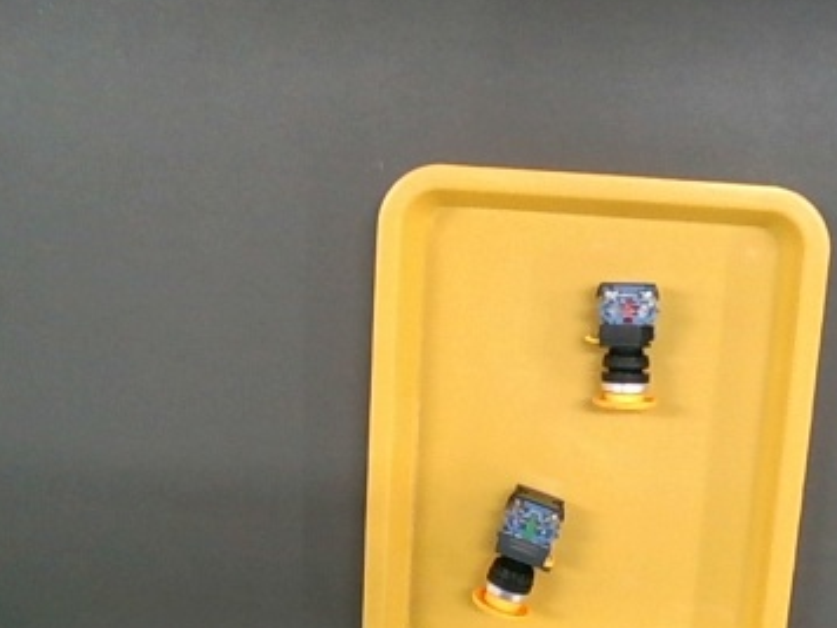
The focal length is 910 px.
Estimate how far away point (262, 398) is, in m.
0.598
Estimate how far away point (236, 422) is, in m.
0.602
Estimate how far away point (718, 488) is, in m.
0.576
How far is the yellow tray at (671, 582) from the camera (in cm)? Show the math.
Real span ≈ 26.2 cm
Edge pixels: (373, 427), (805, 459)
Apparent span = √((805 − 373)² + (459 − 427)²) = 433 px
Depth = focal length × real span ÷ apparent span = 910 × 26.2 ÷ 433 = 55.1 cm
